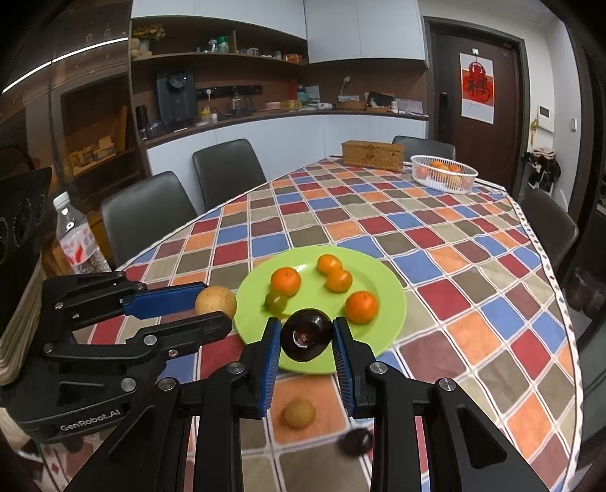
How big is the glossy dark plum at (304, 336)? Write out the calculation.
True size ≈ 2.9 cm
Edge pixels: (290, 358), (321, 311)
Size in the image = √((321 - 290)² + (358 - 311)²) = 56 px
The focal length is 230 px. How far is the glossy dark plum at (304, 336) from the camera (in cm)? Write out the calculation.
Depth = focal length × true size / size in the image = 230 × 2.9 / 56 = 11.9 cm
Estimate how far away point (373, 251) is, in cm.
39.3
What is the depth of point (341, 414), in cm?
18.4
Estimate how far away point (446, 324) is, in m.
0.254
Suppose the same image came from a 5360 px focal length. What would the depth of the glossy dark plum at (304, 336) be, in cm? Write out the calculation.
Depth = focal length × true size / size in the image = 5360 × 2.9 / 56 = 277.6 cm
